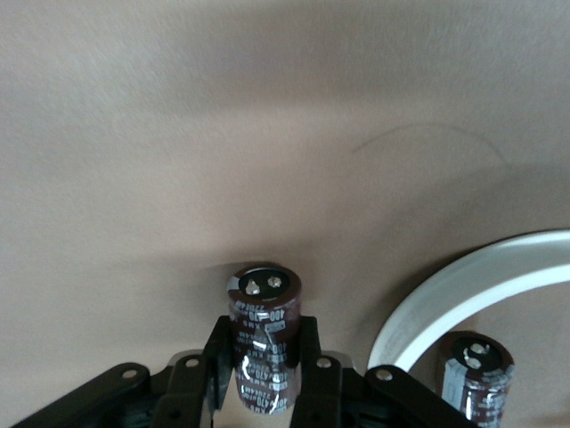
Between the spot at <169, 399> and the dark brown electrolytic capacitor located at <263, 344>, the lens is nearest to the spot at <169, 399>.
The spot at <359, 364> sits 180 mm from the camera.
The spot at <58, 294> appears at a camera distance of 161 mm.
The spot at <193, 135> has a depth from the camera of 132 mm.
Along the camera's viewing axis, the spot at <166, 68> is 122 mm out.
